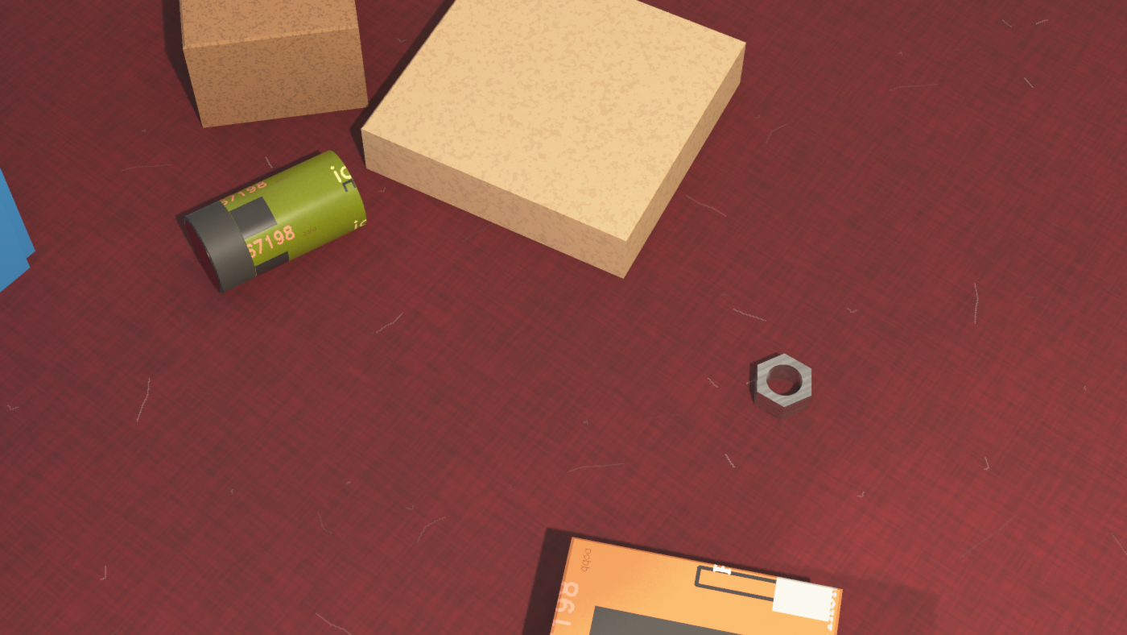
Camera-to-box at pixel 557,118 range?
Approximately 558 millimeters.
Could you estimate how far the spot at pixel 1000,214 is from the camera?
Approximately 567 millimeters.
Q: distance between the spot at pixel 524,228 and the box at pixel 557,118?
Approximately 37 millimeters.
